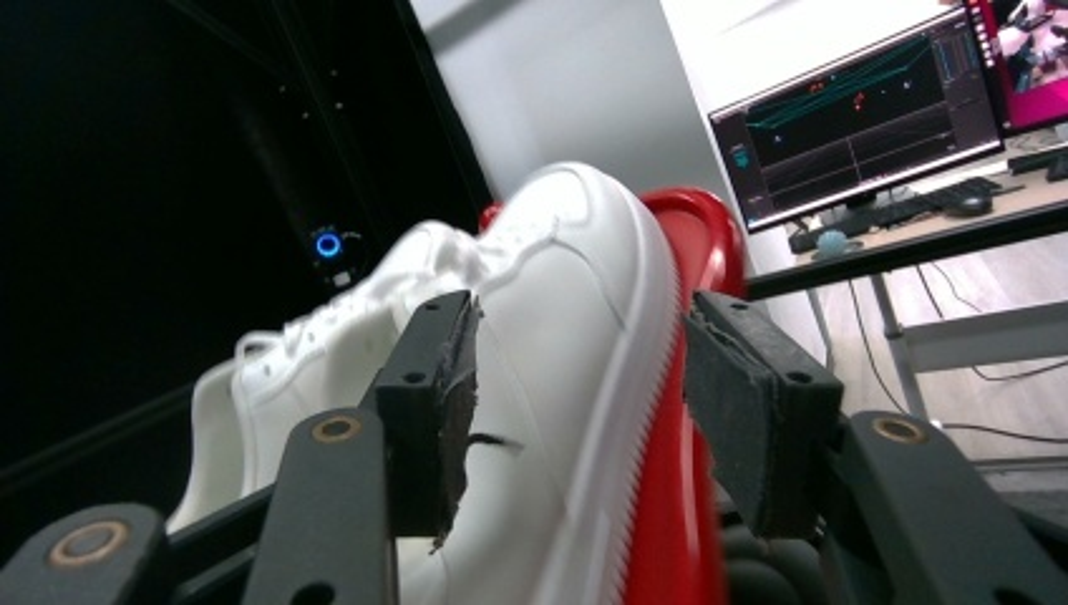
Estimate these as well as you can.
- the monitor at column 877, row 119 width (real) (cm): 34.7
